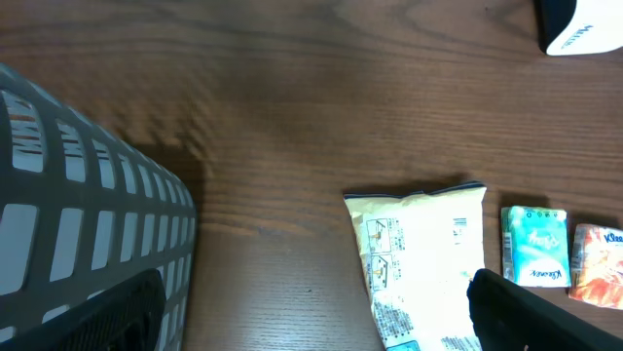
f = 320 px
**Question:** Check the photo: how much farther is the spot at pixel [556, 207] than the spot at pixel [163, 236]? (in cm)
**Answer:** 10.6

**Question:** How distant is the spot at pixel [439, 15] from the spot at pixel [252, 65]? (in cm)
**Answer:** 22.1

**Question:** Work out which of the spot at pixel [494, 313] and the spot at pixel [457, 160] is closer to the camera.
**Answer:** spot at pixel [494, 313]

